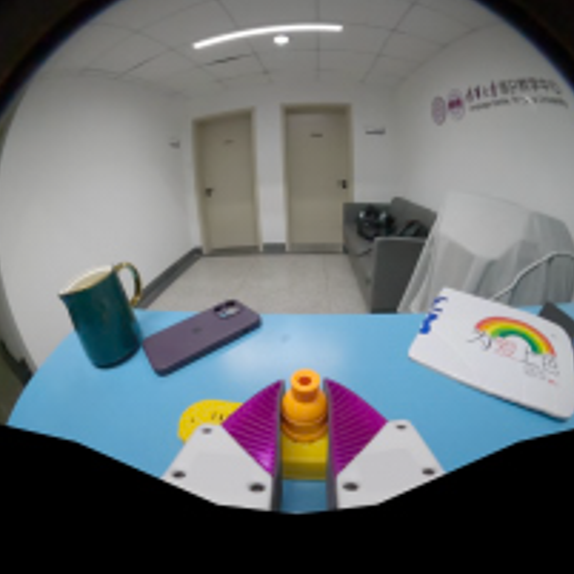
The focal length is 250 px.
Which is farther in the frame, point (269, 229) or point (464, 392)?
point (269, 229)

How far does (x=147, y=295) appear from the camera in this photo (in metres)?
2.327

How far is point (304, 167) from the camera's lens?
306.7cm

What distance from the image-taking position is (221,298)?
231.1 cm

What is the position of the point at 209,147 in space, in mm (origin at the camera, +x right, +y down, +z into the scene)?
(-1118, -1989, 3040)

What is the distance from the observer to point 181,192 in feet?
10.215

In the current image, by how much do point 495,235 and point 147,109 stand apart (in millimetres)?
3211

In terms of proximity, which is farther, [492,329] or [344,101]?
[344,101]

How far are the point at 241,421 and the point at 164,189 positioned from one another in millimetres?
3237

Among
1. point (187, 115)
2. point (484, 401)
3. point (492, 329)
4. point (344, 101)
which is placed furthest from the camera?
point (187, 115)

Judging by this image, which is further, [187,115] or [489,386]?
[187,115]

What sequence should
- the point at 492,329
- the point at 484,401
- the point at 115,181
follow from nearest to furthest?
the point at 484,401
the point at 492,329
the point at 115,181

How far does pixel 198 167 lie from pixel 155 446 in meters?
3.635

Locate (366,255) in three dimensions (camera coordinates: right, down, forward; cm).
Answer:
(72.1, -28.6, 217.3)

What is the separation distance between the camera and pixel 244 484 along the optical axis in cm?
6.2

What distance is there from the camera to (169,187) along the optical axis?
2.793 meters

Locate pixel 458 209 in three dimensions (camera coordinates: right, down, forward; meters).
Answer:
(0.685, -0.313, 0.796)

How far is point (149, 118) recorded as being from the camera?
2.021 m

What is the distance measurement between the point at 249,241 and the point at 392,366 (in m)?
3.474

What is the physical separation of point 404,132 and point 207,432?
11.029 feet

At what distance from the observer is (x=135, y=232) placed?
7.162 feet

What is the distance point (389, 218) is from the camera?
7.777 feet

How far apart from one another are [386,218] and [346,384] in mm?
2446
